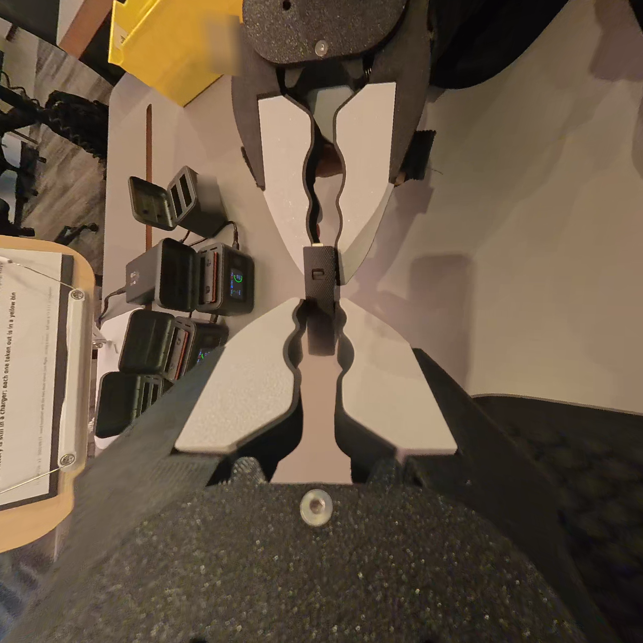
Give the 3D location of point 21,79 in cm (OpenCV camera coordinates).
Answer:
(-416.0, -335.7, 374.2)

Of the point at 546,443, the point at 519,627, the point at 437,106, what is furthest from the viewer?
the point at 437,106

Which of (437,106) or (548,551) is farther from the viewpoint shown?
(437,106)

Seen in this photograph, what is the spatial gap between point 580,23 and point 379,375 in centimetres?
31.2

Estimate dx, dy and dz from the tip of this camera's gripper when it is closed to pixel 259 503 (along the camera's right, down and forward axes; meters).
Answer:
(-0.010, 0.043, -0.094)

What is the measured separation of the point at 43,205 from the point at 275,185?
450.3cm

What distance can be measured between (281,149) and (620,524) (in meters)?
0.269

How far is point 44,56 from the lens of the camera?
12.334 ft

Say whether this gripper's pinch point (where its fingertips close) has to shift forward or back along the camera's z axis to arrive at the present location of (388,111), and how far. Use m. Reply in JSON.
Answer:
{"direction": "back", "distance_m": 0.023}

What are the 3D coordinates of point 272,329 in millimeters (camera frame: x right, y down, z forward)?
(-19, 3, 103)

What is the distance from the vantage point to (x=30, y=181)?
3.414 m

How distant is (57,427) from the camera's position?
1.003 feet

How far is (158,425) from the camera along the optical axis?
6.7 cm

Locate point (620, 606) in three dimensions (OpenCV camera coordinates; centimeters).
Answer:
(16.0, 15.2, 14.4)

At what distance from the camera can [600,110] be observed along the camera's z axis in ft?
0.611

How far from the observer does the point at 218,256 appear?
0.971ft

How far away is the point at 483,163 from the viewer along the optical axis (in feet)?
0.721

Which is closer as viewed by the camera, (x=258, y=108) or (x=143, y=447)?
(x=143, y=447)

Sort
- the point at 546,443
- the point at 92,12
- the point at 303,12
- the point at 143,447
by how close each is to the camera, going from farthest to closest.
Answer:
the point at 92,12, the point at 546,443, the point at 303,12, the point at 143,447

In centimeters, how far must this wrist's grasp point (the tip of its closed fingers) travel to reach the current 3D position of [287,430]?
8.3

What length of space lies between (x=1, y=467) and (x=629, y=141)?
23.83 inches

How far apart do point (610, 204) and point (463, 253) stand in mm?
89

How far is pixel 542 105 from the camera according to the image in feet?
0.667

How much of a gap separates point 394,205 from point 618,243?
158mm

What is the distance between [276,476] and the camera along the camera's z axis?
0.286 metres

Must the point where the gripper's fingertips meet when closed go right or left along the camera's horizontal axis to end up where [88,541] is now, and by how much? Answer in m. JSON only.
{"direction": "left", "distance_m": 0.040}

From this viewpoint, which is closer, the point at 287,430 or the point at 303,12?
the point at 287,430
